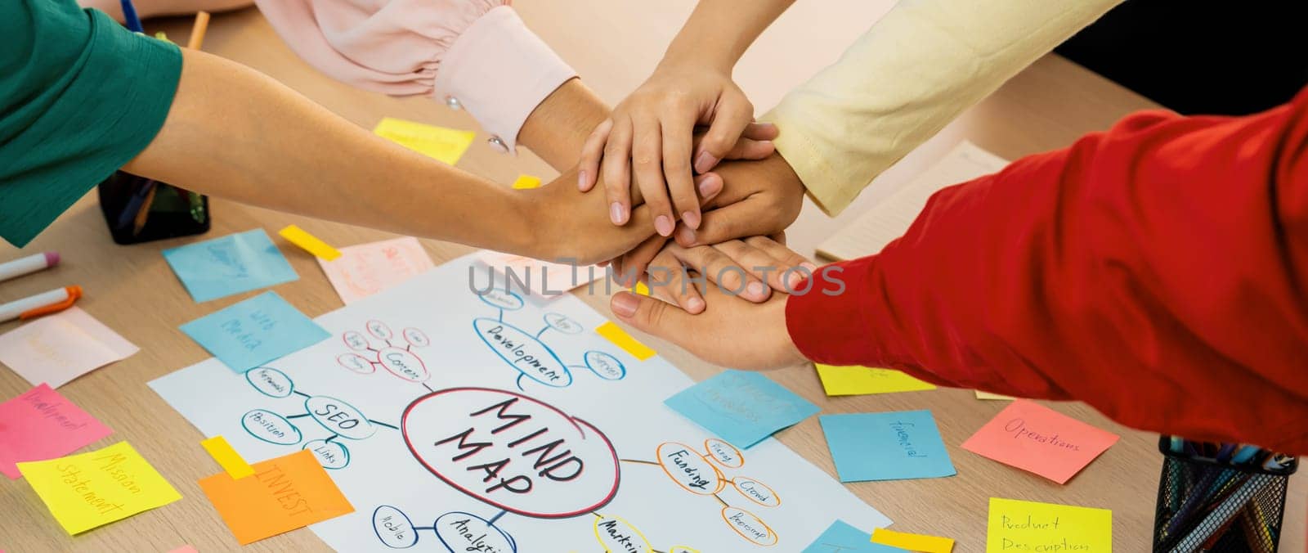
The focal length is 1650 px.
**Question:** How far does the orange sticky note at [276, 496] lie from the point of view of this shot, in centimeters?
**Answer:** Roughly 94.5 centimeters.

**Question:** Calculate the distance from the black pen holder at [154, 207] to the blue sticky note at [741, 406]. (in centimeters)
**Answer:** Close to 42.8 centimeters.

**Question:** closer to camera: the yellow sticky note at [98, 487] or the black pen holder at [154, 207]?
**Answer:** The yellow sticky note, it seems.

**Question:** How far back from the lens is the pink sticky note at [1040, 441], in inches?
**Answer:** I'd estimate 40.5 inches.

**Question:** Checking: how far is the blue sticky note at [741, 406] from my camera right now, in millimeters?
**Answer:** Around 1039 millimeters.

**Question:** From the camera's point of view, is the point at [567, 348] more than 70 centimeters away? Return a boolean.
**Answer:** True

